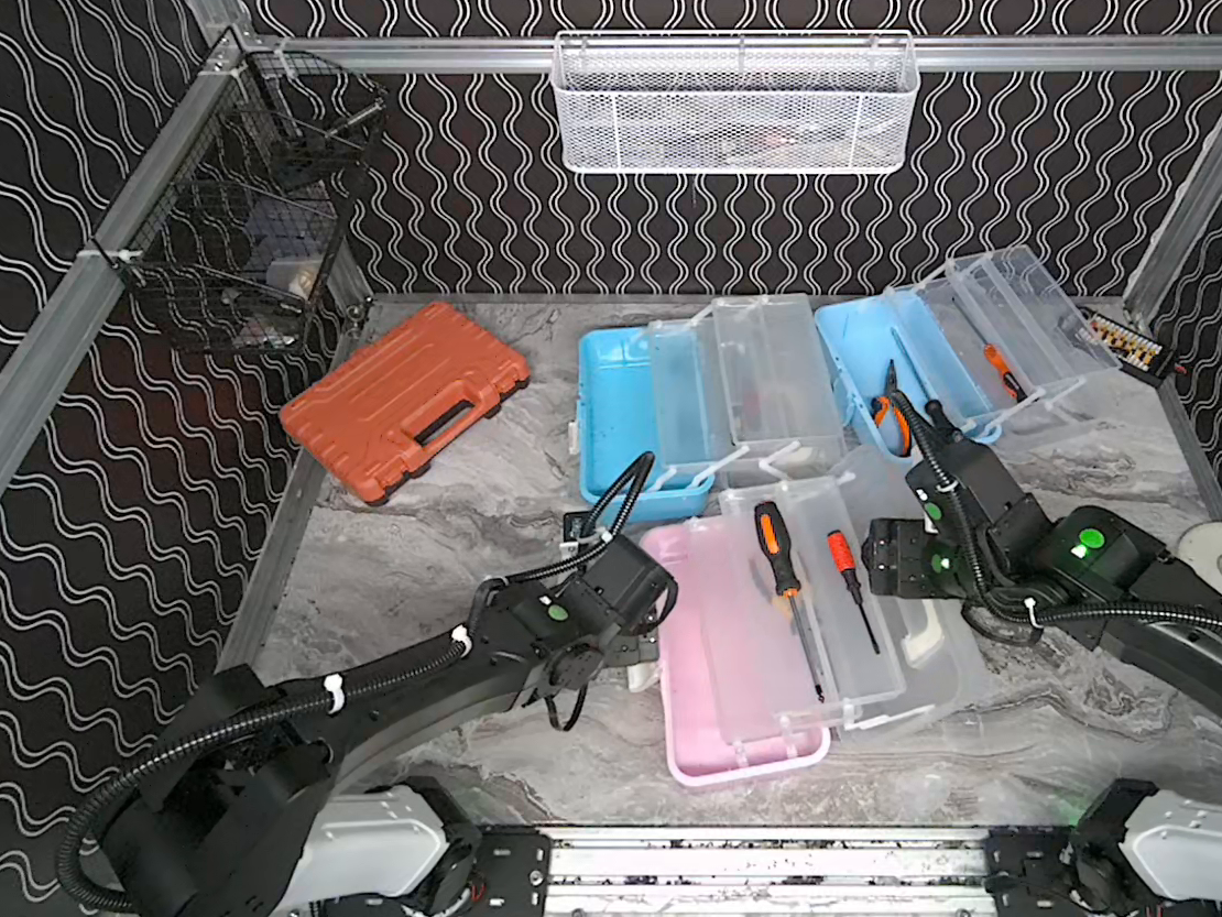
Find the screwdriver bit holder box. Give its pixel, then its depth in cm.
(1139, 352), 113.6 cm
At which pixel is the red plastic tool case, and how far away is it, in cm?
(379, 418), 102.8 cm
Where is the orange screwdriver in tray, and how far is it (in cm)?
(991, 353), 103.2 cm
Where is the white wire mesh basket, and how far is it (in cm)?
(701, 104), 61.2 cm
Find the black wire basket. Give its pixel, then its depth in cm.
(249, 215), 92.2 cm
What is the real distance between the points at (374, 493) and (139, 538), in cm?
24.2
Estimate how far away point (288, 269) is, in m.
0.845
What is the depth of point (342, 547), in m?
0.974
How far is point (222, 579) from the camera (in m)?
0.938
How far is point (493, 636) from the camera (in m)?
0.577
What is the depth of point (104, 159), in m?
0.747
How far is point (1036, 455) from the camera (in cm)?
105.6
